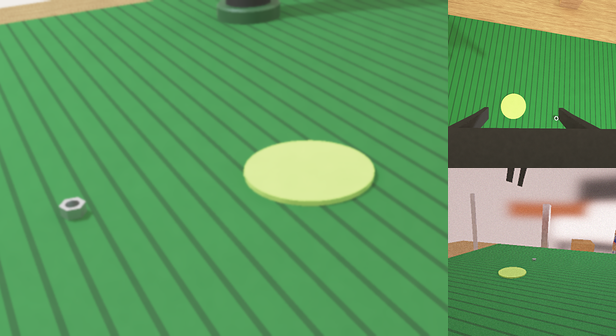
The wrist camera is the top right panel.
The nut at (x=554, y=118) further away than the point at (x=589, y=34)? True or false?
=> False
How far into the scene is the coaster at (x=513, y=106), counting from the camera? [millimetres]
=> Close to 435 millimetres.
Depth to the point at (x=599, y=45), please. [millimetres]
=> Estimated at 572 millimetres.
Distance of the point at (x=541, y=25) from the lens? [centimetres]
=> Approximately 147.5 centimetres.
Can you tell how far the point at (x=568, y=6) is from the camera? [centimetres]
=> Approximately 157.7 centimetres.
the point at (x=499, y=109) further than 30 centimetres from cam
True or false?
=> True
